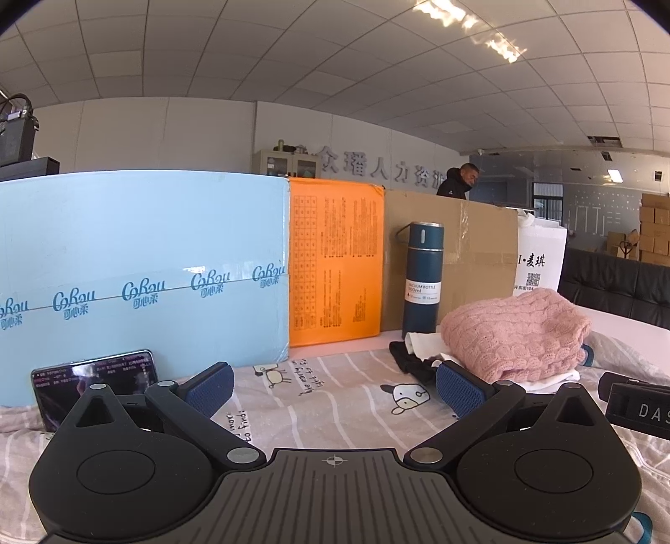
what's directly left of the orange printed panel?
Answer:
the light blue panel
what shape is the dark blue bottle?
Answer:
It's a tall, upright cylinder.
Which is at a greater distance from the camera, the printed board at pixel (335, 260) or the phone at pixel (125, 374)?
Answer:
The printed board.
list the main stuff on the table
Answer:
There's a phone, a light blue panel, an orange printed panel, a brown cardboard piece, a dark bottle, a white bag, a pink knit and some black and white cloth on a patterned sheet.
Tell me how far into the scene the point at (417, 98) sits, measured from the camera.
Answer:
340.9 cm.
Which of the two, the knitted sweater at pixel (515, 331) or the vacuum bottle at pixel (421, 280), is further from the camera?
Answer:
The vacuum bottle.
